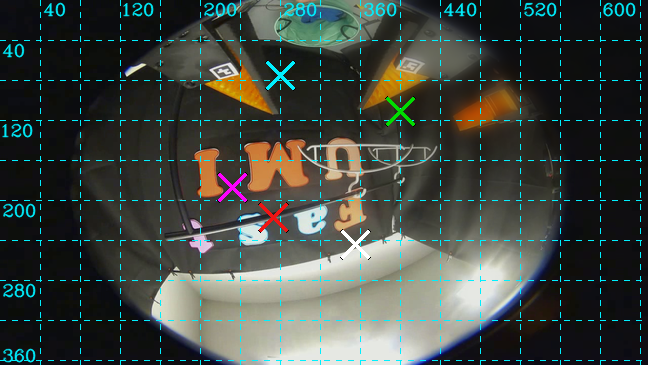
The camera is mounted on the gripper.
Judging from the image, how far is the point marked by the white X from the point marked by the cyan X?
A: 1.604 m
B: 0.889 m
A
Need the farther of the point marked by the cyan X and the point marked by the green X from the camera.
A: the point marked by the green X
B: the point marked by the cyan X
A
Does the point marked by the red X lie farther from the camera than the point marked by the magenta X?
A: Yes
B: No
B
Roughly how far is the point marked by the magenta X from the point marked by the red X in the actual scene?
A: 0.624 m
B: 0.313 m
A
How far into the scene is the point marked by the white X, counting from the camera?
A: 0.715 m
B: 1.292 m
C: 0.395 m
B
